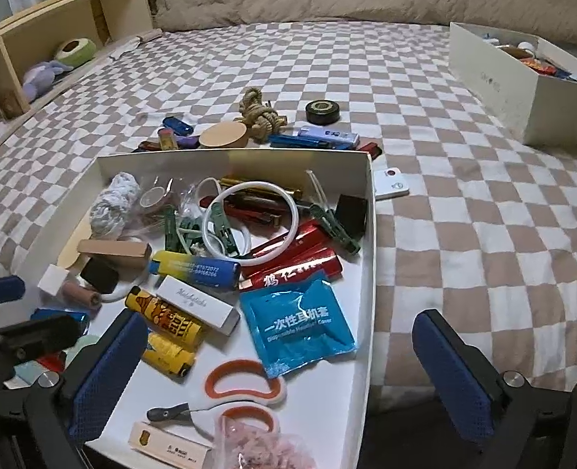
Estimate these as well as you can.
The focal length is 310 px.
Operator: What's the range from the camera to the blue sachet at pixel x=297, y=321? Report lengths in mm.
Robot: Its depth is about 207 millimeters.
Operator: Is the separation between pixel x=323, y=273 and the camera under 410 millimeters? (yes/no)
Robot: yes
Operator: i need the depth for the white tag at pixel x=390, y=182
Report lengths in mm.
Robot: Roughly 312 millimeters from the viewpoint.
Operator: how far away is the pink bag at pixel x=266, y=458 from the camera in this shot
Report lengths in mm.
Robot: 146 millimeters from the camera.
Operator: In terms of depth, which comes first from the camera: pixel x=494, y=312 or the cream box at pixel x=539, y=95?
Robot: Should be pixel x=494, y=312.
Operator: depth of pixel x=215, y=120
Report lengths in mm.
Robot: Roughly 465 millimeters.
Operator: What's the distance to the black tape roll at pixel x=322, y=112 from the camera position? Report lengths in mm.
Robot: Around 413 millimeters.
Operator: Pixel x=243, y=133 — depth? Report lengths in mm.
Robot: Estimated at 399 millimeters.
